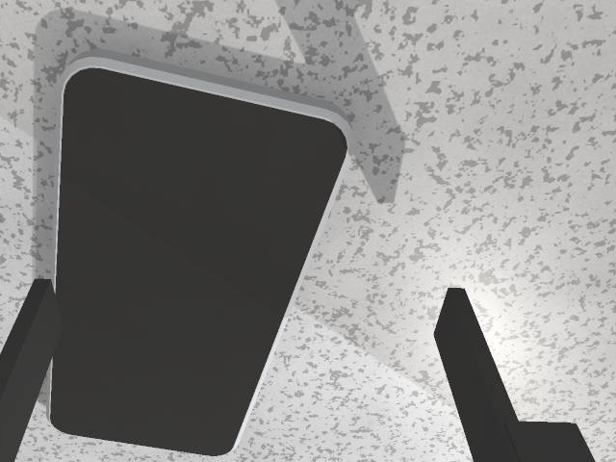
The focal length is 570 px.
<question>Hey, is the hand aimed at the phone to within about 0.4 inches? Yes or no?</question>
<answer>No</answer>
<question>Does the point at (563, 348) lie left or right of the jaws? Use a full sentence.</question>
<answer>With the gripper as reference, the point at (563, 348) sits to the right.</answer>
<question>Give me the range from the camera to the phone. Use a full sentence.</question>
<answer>From the lens, the phone is about 6.3 inches away.</answer>
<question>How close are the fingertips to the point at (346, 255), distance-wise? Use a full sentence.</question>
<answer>The gap between the jaw tips and the point at (346, 255) is about 1.5 inches.</answer>
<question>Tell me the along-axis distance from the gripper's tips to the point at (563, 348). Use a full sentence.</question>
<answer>The forward offset of the point at (563, 348) from the gripper's fingertips along the tool axis is 0.9 inches.</answer>
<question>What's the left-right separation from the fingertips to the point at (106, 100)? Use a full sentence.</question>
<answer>The lateral shift required before the jaws line up with the point at (106, 100) is 1.3 inches left.</answer>
